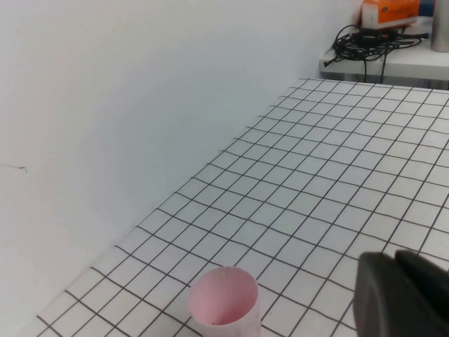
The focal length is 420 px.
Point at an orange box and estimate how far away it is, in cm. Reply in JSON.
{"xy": [389, 10], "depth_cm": 107.2}
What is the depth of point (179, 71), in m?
0.69
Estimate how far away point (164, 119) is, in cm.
68.4
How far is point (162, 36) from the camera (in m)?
0.64
